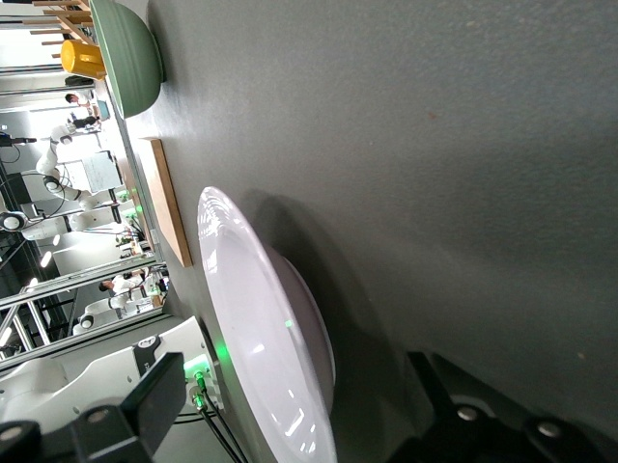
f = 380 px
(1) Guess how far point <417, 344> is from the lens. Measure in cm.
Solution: 14.9 cm.
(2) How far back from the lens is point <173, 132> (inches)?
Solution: 19.5 in.
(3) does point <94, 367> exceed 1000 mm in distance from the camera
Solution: No.
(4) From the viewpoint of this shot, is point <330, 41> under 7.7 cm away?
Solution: No.
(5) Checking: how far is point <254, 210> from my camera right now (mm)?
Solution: 285 mm.
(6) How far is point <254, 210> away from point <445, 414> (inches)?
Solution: 8.2 in.
